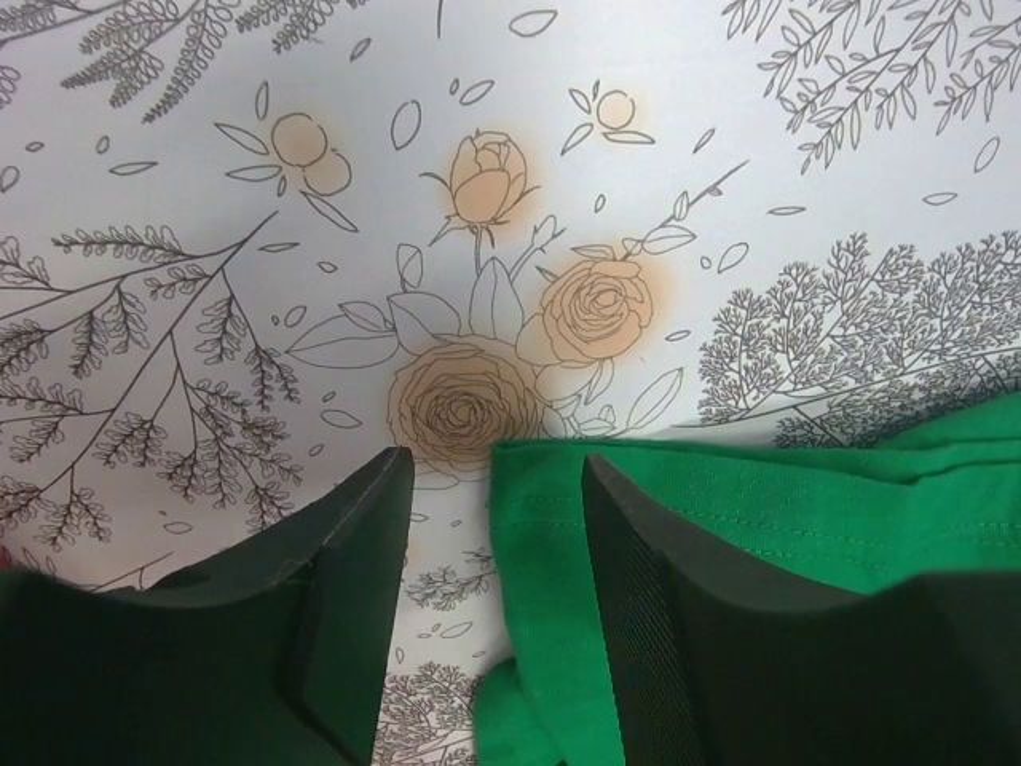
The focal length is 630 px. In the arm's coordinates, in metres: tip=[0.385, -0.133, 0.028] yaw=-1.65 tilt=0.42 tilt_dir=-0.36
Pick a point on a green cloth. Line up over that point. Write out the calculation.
Green cloth: at (855, 519)
Where the gripper would land: (486, 434)
Error right in the image: about 0.096 m
Error up in the image: about -0.021 m
Image right, in the arm's axes = (cos(yaw), sin(yaw)) = (cos(-1.65), sin(-1.65)) = (-0.079, -0.997)
Image up, in the arm's axes = (-sin(yaw), cos(yaw)) = (0.997, -0.079)
Move = error right * image right + error up * image up = 0.096 * (-0.079, -0.997) + (-0.021) * (0.997, -0.079) = (-0.029, -0.094) m
Goal = tip + move = (0.385, -0.133) + (-0.029, -0.094) = (0.356, -0.227) m
Distance to move = sqrt((-0.029)^2 + (-0.094)^2) = 0.098 m
Lined up to begin with (within 0.02 m)? 0.098 >= 0.02, so no
